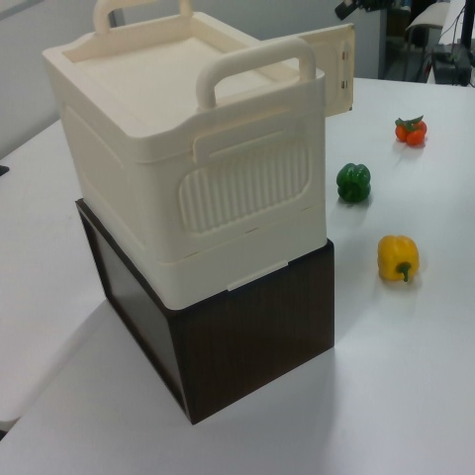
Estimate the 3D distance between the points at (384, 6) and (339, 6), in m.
0.085
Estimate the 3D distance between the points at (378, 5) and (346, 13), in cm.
6.1
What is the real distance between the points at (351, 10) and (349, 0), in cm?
1.9
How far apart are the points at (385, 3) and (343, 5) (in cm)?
8.0
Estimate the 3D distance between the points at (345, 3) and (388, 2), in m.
0.082
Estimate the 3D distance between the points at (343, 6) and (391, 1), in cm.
9.2
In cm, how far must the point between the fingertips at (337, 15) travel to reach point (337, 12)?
0.7
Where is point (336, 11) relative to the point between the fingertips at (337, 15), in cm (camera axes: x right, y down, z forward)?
-0.2, -0.6, -0.5
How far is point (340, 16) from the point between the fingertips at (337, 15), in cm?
1.3
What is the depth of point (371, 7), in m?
1.118
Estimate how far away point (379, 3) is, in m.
1.118
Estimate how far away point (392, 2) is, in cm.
112.3
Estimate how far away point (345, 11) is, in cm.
110.9
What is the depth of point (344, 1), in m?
1.105
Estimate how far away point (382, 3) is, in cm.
111.8
